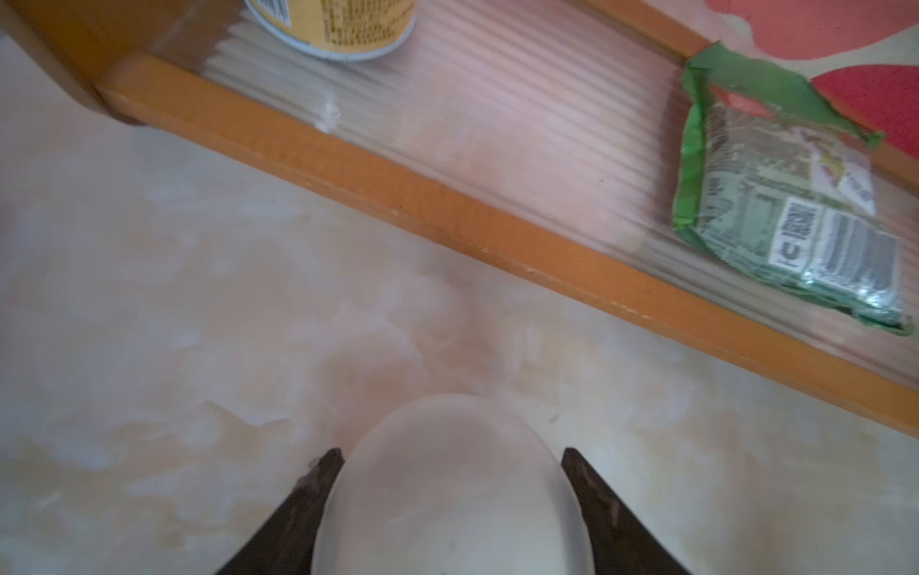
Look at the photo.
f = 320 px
**Question:** Report the depth value at the rack seen at x=448, y=213. I need it in inches. Round it.
**Answer:** 5 inches.

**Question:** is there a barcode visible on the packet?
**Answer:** Yes, there is.

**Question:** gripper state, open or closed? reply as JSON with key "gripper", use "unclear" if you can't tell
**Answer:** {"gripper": "unclear"}

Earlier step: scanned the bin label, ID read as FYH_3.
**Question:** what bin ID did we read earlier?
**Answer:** FYH_3

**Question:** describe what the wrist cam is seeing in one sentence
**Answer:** A wooden-edged rack or tray holding a green and clear packet and part of a yellow can sits on a marbled cream surface, with a rounded pale shape between dark gripper parts at the bottom edge.

**Question:** Tell me the horizontal and vertical moves to align the end effector with the rack seen at x=448, y=213. I need it in inches. Round it.
**Answer:** 0 inches left, 2 inches up.

